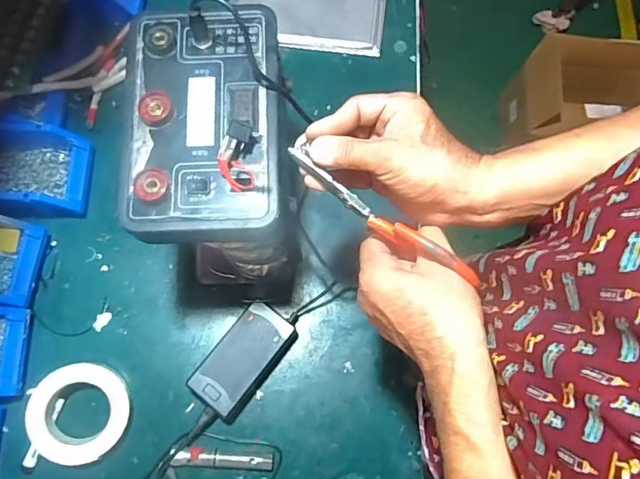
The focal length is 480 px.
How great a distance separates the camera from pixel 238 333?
24.75 inches

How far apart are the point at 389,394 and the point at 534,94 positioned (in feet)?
3.483

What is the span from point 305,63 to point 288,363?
477 millimetres

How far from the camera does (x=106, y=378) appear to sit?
0.623 meters

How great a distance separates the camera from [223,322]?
674mm

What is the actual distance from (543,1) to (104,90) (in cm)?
165.2

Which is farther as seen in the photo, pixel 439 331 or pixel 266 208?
pixel 266 208

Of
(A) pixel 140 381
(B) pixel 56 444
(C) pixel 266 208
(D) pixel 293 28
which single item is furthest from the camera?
(D) pixel 293 28

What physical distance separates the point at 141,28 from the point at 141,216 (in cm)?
18.8

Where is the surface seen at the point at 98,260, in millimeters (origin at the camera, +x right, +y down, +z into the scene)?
(-323, 30, 682)

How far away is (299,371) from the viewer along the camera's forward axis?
2.189 feet

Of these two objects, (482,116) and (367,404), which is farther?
(482,116)

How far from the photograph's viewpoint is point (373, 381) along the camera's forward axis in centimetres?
67.0

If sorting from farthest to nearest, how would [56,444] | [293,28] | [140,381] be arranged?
[293,28] > [140,381] > [56,444]

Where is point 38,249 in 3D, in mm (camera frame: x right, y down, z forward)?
(-395, 15, 651)

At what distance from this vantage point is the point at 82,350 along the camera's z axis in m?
0.648

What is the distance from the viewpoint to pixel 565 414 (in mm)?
238

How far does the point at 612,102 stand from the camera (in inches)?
59.55

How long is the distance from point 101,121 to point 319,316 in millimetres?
456

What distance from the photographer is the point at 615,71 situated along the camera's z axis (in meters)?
1.486

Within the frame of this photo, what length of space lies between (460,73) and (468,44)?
0.125 m

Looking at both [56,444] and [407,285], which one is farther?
[56,444]

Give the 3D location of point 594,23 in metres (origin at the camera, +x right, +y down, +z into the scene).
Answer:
(1.023, -0.812, 1.874)
